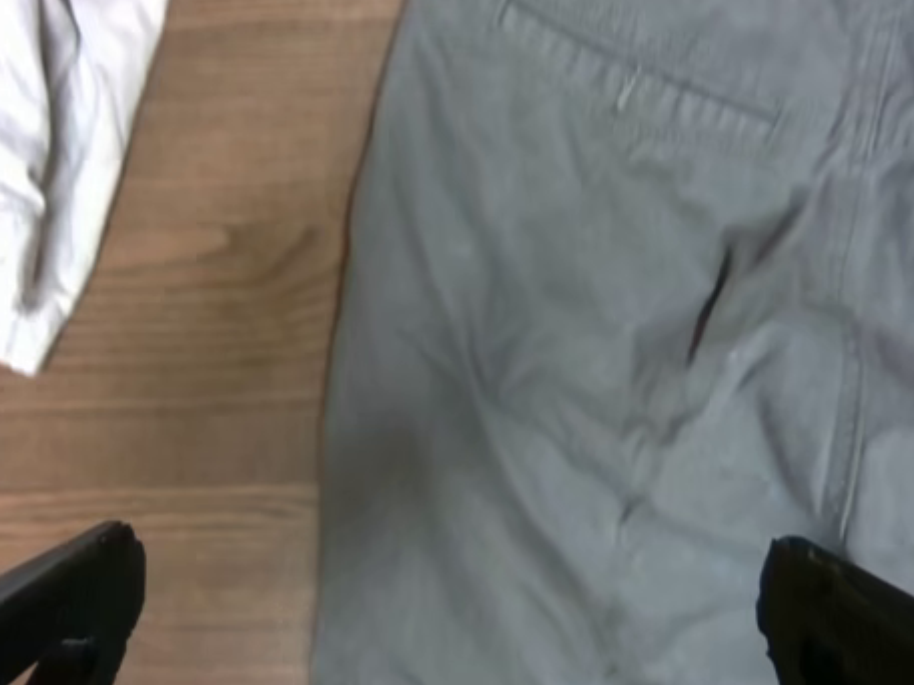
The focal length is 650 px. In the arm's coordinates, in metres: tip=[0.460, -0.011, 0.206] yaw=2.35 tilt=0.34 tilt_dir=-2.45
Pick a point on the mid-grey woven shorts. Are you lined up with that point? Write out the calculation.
Mid-grey woven shorts: at (718, 321)
Where the gripper would land: (440, 350)
Gap right in the image ≈ 0.128 m
Gap up in the image ≈ 0.014 m
Image right, in the arm's axes = (cos(yaw), sin(yaw)) = (cos(2.35), sin(2.35)) = (-0.703, 0.711)
Image up, in the arm's axes = (-sin(yaw), cos(yaw)) = (-0.711, -0.703)
Move = gap right * image right + gap up * image up = 0.128 * (-0.703, 0.711) + 0.014 * (-0.711, -0.703) = (-0.100, 0.081) m
New position = tip + move = (0.460, -0.011) + (-0.100, 0.081) = (0.360, 0.070) m
Length of the move = sqrt((-0.100)^2 + 0.081^2) = 0.129 m
Lined up (within 0.02 m)? 0.129 >= 0.02, so no
